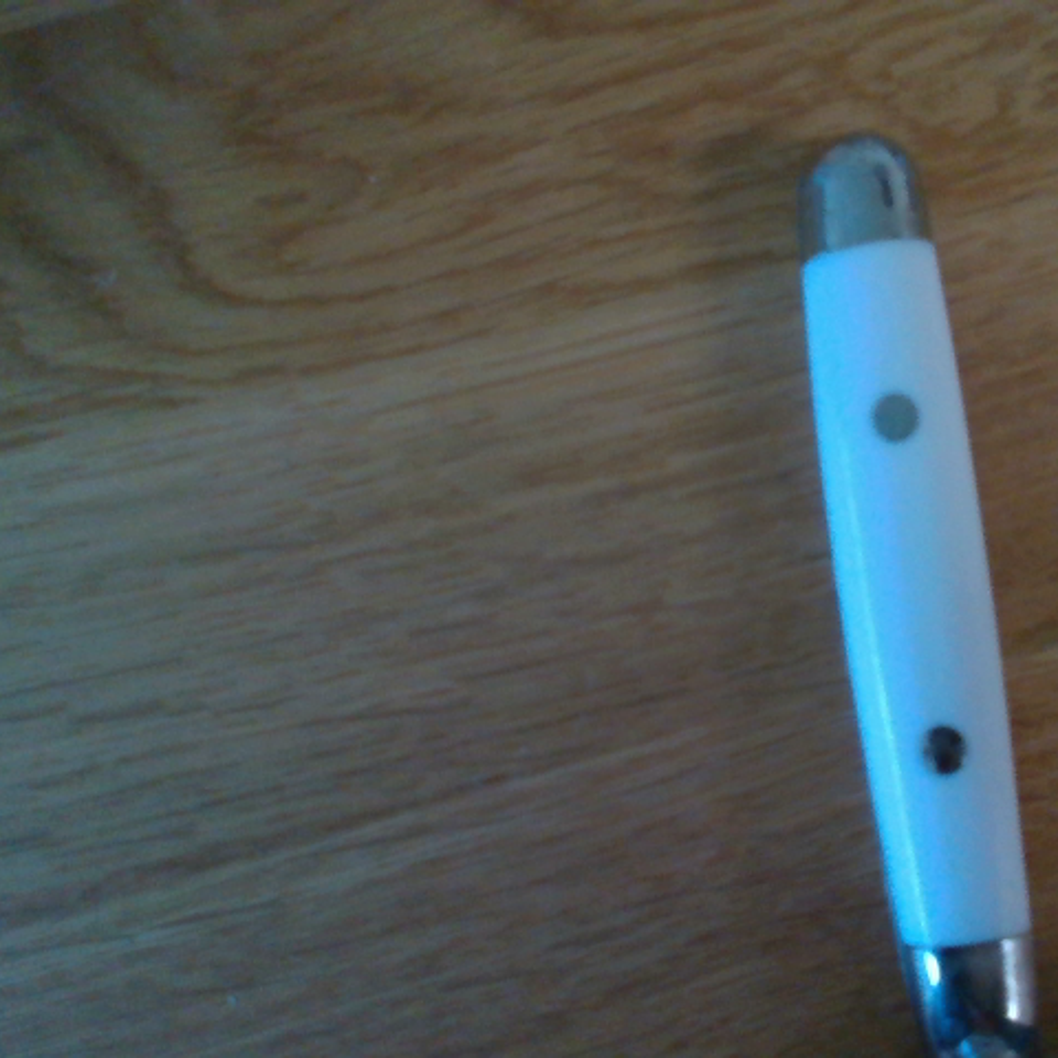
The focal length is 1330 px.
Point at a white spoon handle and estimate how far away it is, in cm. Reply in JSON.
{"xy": [913, 640], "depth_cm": 13.7}
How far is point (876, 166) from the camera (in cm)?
14.7
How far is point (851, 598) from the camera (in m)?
0.141
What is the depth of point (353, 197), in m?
0.161
